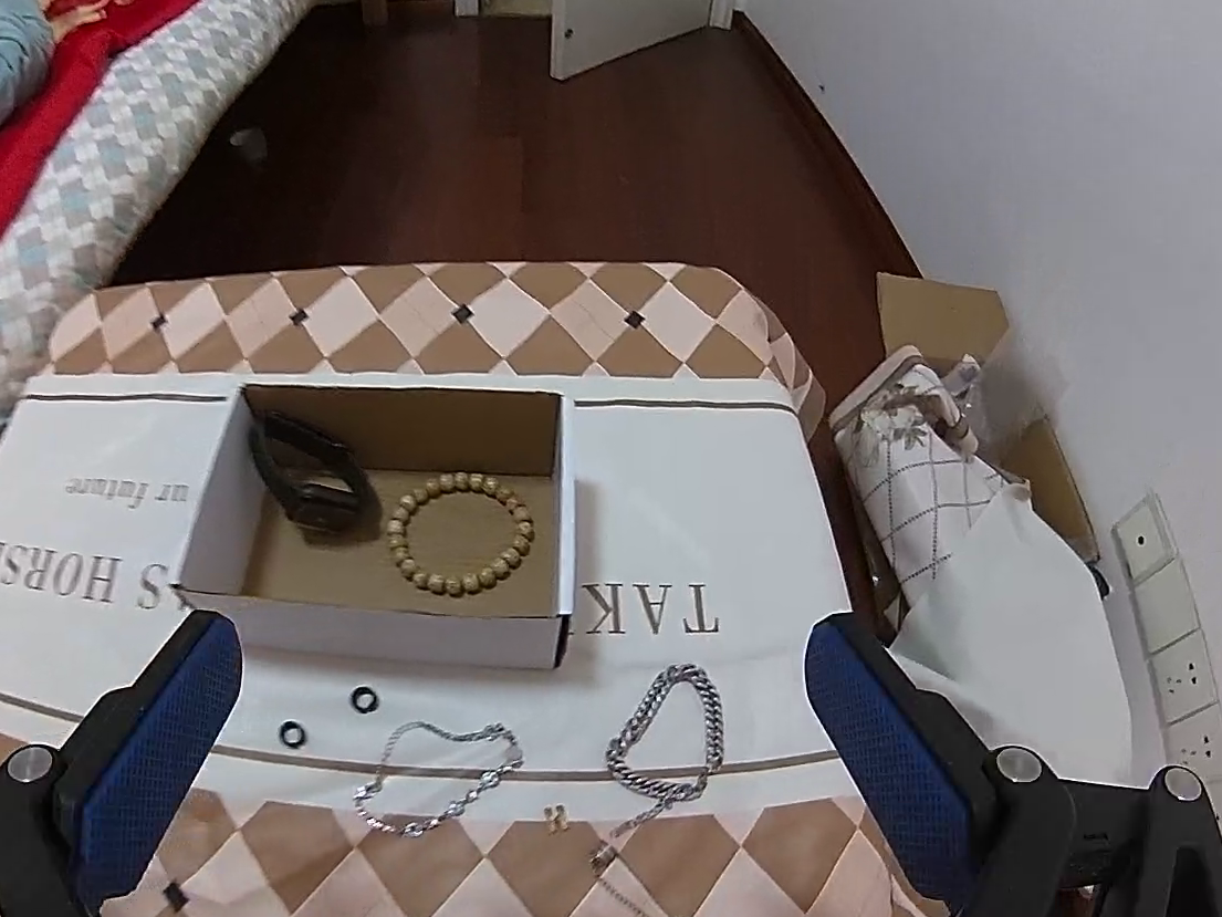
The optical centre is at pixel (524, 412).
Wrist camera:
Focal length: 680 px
Question: With the camera at the origin and axes x right, y up, z backward, what are the coordinates of the black smartwatch in cm?
Answer: (-11.0, -4.1, -33.9)

